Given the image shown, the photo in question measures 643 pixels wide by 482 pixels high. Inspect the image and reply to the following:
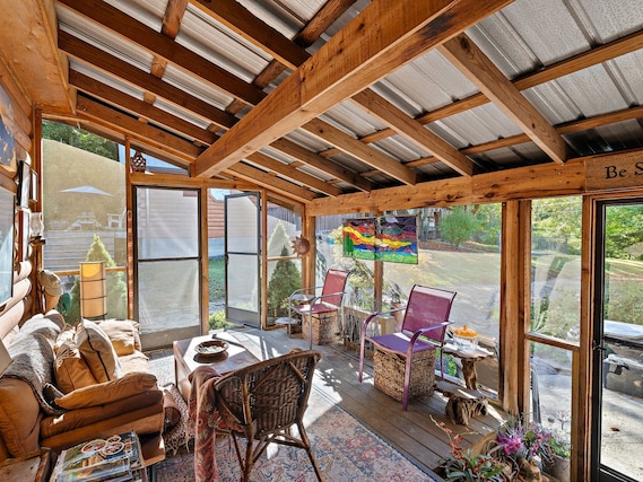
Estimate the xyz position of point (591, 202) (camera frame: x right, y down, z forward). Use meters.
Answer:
(1.95, -0.28, 2.44)

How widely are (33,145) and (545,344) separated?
5.05 meters

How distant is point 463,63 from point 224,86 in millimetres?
1694

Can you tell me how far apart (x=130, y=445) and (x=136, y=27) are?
7.97ft

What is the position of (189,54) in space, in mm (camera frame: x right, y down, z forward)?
(-937, -1318, 2280)

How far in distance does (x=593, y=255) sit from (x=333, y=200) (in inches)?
126

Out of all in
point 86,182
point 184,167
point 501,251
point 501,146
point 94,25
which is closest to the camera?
point 94,25

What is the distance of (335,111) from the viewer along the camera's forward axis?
276 cm

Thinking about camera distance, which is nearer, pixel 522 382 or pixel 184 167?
pixel 522 382

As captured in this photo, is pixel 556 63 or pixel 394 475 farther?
pixel 394 475

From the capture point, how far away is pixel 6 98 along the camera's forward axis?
212 centimetres

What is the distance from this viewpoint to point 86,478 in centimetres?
131

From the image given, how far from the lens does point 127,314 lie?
169 inches

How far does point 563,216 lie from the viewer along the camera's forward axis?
2.69 metres

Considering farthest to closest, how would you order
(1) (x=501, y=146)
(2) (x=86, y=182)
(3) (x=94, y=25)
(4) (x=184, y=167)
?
(4) (x=184, y=167)
(2) (x=86, y=182)
(1) (x=501, y=146)
(3) (x=94, y=25)

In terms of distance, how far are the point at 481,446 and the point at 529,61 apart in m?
2.70

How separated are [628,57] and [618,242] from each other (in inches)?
54.0

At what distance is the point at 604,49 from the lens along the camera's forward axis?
5.01ft

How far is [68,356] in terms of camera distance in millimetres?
2038

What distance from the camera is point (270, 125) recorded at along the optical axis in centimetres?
241

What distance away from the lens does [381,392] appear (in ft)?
11.1

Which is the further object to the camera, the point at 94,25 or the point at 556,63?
the point at 94,25

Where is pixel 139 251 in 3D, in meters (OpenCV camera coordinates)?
(-2.50, 0.14, 4.41)
